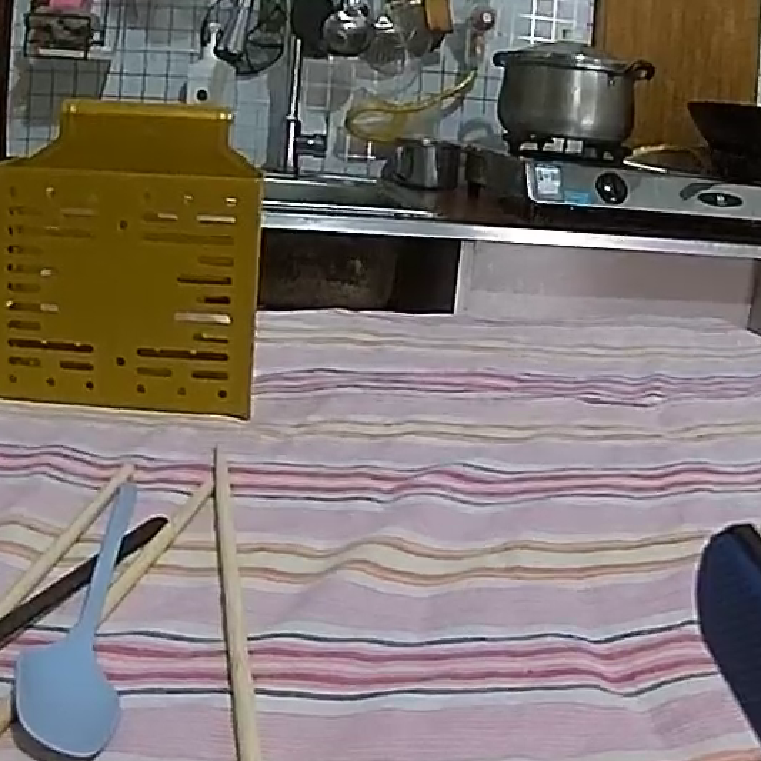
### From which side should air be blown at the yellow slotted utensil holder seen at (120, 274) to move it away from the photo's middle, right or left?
Right

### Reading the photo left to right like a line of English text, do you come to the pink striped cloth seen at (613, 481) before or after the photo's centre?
After

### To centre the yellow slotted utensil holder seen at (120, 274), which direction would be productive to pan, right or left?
Left

